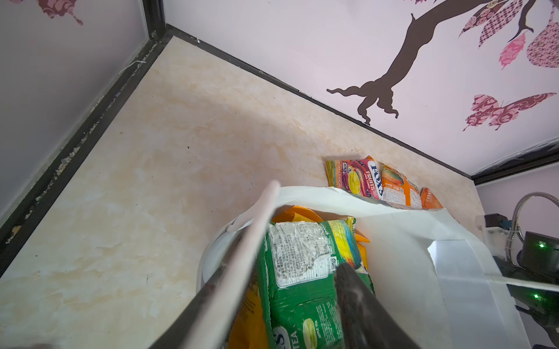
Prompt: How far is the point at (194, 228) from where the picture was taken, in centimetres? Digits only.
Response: 32.5

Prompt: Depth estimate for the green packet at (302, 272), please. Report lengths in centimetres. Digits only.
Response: 17.3

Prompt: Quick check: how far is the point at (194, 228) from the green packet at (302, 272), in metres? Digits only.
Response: 0.223

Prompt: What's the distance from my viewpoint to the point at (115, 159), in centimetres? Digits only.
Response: 31.8

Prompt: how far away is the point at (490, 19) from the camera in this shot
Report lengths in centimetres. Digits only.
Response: 40.1

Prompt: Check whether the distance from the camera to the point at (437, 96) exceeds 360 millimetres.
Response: Yes.

